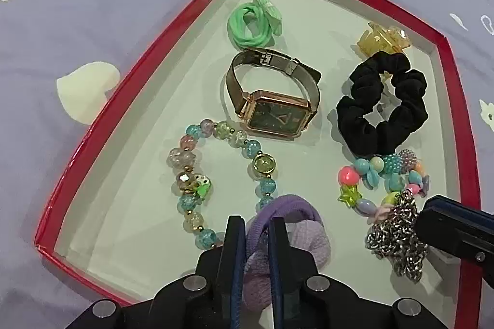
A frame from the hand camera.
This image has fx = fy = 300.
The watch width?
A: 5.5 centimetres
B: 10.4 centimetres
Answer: A
